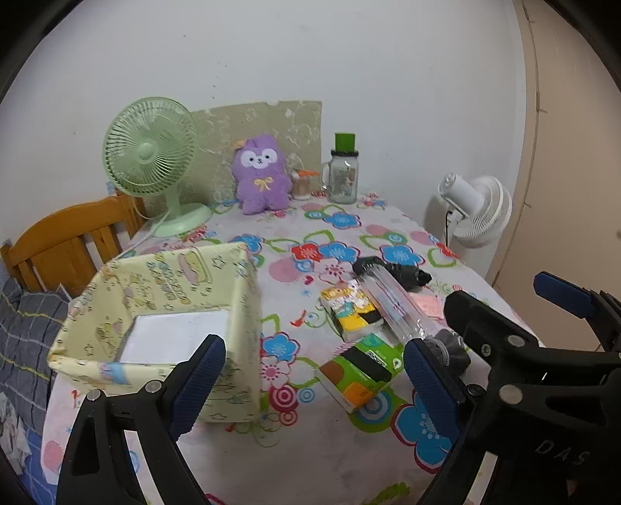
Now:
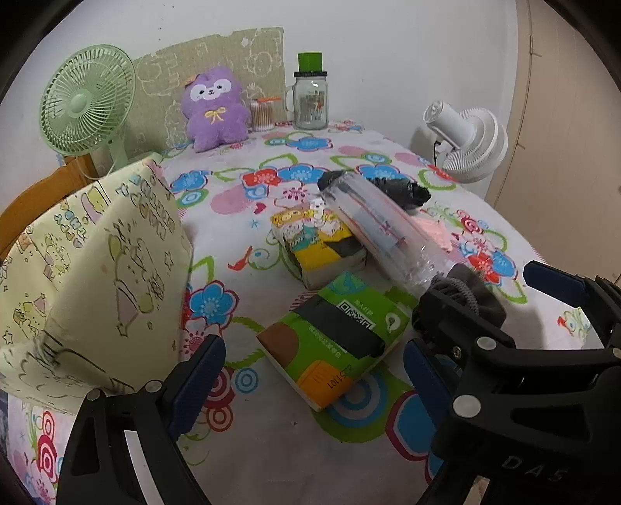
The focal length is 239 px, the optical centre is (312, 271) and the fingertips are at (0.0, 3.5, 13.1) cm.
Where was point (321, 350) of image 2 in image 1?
[356, 376]
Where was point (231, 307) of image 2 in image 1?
[295, 350]
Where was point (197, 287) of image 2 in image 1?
[268, 335]
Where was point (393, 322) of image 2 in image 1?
[397, 363]
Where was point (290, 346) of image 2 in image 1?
[339, 374]
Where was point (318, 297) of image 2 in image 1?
[354, 347]
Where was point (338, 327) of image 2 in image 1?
[365, 364]
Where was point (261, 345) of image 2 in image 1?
[321, 374]
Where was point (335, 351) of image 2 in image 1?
[364, 377]
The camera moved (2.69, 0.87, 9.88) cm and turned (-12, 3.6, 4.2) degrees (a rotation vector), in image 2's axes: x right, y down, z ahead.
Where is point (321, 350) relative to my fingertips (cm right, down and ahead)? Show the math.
Same point in image 1: (356, 376)
Lens distortion: too large to triangulate
Estimated depth ≈ 11.5 cm
Right of the camera ≈ 0.4 cm
Down from the camera ≈ 4.0 cm
From the fingertips = (right, down, depth) - fingertips = (0.4, 4.0, 11.5) - (0.0, 3.5, 13.1) = (0.4, 0.5, -1.6) cm
If I closed now, would that point be between the fingertips? yes
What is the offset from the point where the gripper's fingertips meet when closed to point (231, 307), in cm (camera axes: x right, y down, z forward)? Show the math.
Same point in image 1: (295, 350)
Lens distortion: small
Corrected for the turn = (295, 350) rotated by (12, -3.6, -4.2) degrees = (285, 299)
Disparity in x = 285 - 231 = 54 px
Pixels from centre = 285 - 312 = -27 px
Depth = (focal length * move right - pixels from centre * move ahead) / disparity = (239 * 2.69 - (-27) * 9.88) / 54 = (642.91 - (-266.76)) / 54 = 909.67 / 54 = 16.8 cm
Right of the camera ≈ -6.0 cm
Down from the camera ≈ 2.7 cm
From the fingertips = (right, down, depth) - fingertips = (-6.0, 2.7, 16.8) - (0.0, 3.5, 13.1) = (-6.0, -0.8, 3.7) cm
If I closed now, would that point be between the fingertips? no
